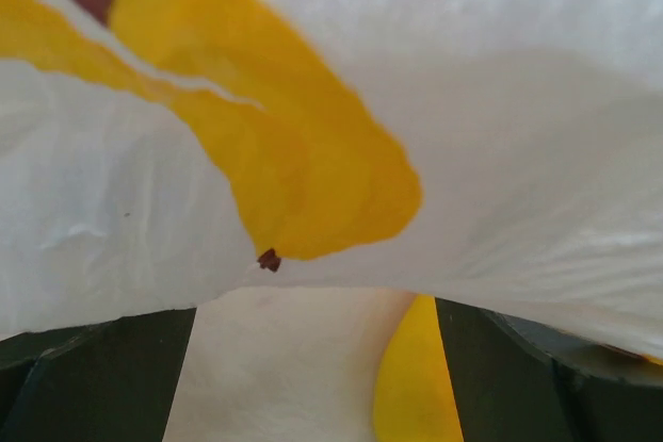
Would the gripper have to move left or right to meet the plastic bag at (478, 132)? Aligning the TCP with the plastic bag at (478, 132) requires a shift to the right.
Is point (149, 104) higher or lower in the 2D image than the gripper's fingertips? In the 2D image, point (149, 104) appears higher than the gripper's fingertips.
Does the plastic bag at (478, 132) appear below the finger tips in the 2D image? No.
